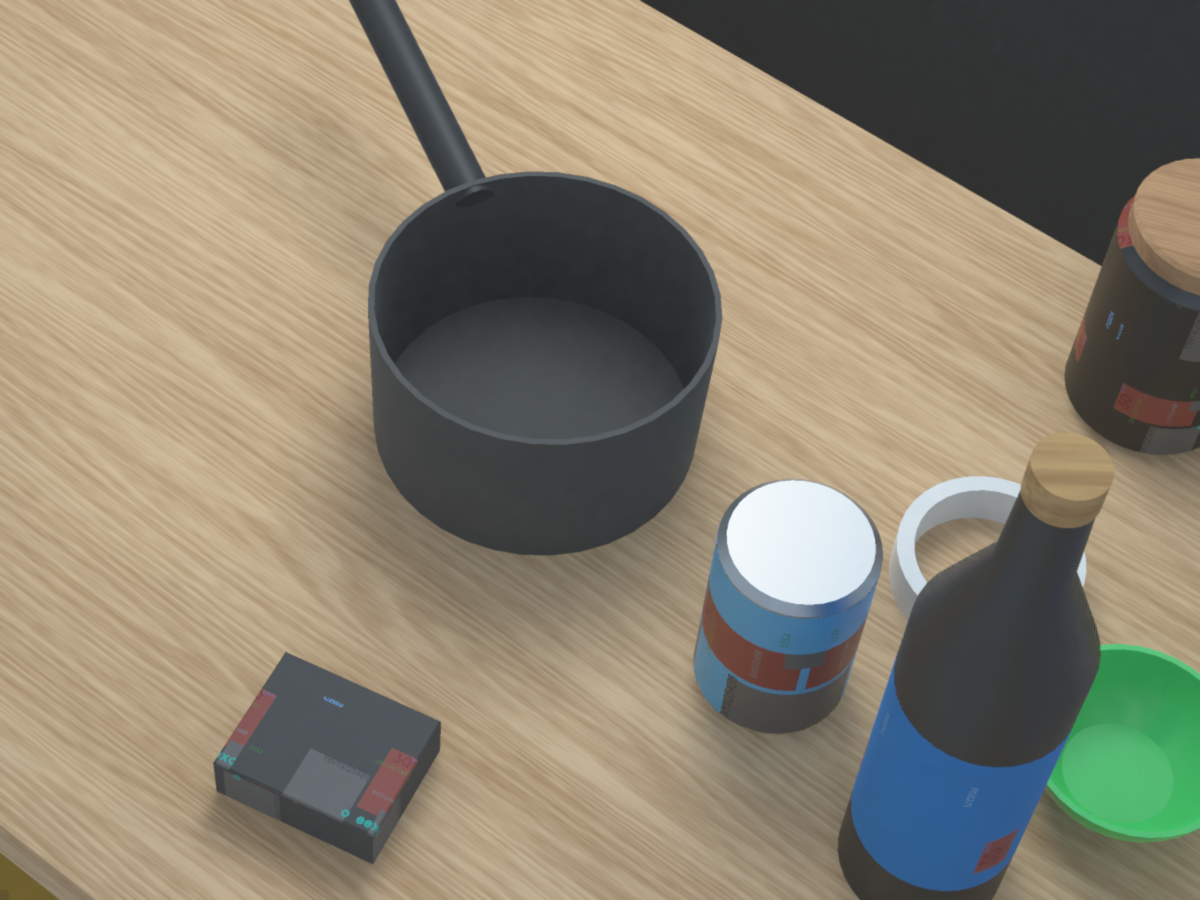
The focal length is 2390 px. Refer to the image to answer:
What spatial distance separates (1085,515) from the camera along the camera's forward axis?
0.849 metres

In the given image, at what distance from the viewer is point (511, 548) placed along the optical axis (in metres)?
1.168

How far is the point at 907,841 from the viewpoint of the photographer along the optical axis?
101.2 centimetres

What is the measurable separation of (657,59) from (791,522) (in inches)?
16.39

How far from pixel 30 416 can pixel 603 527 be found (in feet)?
0.967

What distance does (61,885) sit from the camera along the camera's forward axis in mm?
1060

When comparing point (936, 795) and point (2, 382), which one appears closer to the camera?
point (936, 795)

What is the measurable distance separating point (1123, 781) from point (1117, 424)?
0.652ft

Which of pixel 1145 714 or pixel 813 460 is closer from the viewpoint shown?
pixel 1145 714

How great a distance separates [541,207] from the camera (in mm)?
1211

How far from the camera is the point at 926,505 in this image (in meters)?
1.177

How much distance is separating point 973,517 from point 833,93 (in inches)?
22.56

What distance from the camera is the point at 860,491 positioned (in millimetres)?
1209

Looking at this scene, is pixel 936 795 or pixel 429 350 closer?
pixel 936 795

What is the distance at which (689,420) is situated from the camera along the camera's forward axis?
114.6 cm

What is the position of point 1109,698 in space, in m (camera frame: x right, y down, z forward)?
(0.241, 0.118, 1.133)

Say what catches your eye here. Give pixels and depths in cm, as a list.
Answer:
- bottle [981,695]: 91.5 cm
- can [785,604]: 103.5 cm

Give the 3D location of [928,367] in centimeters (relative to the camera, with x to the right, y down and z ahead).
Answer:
(17.3, -4.3, 126.1)
